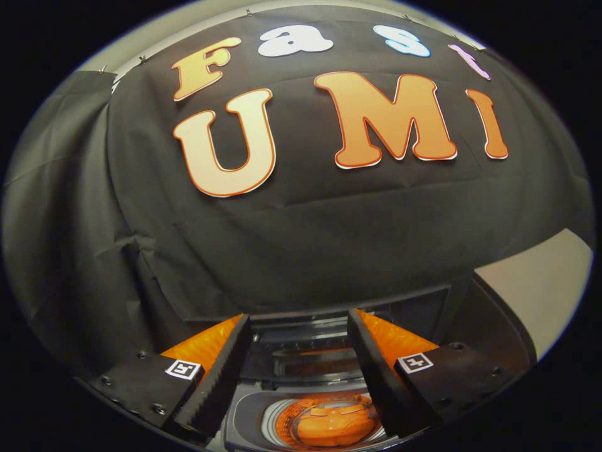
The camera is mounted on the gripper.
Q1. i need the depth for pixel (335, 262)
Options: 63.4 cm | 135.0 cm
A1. 63.4 cm

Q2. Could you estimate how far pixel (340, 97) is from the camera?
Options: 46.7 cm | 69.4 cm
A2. 46.7 cm

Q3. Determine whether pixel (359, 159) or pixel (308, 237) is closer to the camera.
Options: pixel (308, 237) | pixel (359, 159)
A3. pixel (359, 159)

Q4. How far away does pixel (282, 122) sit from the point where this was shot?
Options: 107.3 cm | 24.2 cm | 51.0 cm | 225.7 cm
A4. 51.0 cm

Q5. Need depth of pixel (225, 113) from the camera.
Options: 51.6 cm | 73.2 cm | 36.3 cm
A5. 51.6 cm

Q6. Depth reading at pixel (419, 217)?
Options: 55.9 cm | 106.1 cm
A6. 55.9 cm

